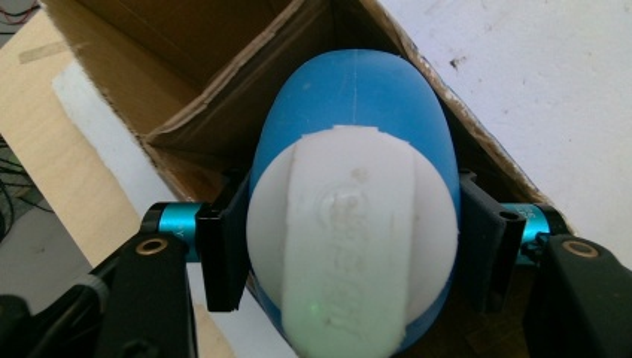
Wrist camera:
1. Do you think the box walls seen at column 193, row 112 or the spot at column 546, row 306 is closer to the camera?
the spot at column 546, row 306
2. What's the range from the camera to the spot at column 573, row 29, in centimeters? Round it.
25 centimeters
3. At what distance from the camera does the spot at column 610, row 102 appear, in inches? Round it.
10 inches
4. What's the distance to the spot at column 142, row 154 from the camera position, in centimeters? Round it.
30 centimeters
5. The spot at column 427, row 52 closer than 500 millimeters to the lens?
yep
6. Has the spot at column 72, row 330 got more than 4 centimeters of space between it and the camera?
yep
